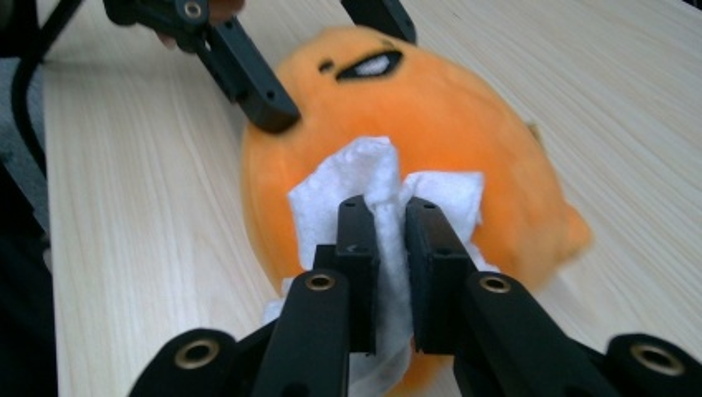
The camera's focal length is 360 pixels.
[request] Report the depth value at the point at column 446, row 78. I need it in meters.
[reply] roughly 0.119 m
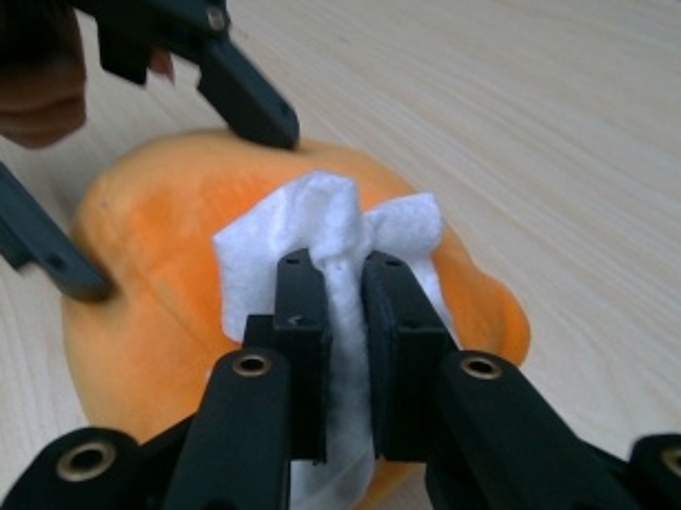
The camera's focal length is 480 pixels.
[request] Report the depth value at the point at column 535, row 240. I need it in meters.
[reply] roughly 0.248 m
